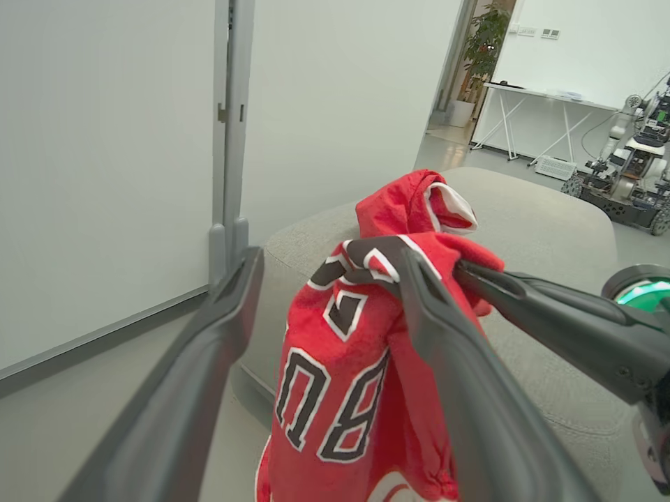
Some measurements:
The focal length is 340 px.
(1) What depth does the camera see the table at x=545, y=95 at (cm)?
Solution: 331.0
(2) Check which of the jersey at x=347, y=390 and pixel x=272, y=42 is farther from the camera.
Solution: pixel x=272, y=42
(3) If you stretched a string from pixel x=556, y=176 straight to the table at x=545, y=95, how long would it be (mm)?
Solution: 806
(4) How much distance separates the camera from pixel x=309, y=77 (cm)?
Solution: 80.0
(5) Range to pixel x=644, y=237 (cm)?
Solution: 213.5
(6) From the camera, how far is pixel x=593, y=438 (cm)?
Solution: 34.2
